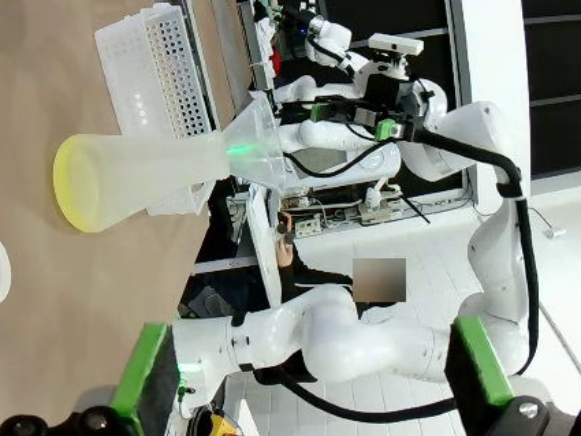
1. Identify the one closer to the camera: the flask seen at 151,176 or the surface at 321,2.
The flask seen at 151,176.
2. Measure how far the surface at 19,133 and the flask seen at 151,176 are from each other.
5.2 inches.
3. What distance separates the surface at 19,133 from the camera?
15.6 inches.
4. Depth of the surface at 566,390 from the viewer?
106.9 inches.
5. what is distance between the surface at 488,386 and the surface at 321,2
180.4 inches.
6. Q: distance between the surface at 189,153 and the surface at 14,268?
7.5 inches.
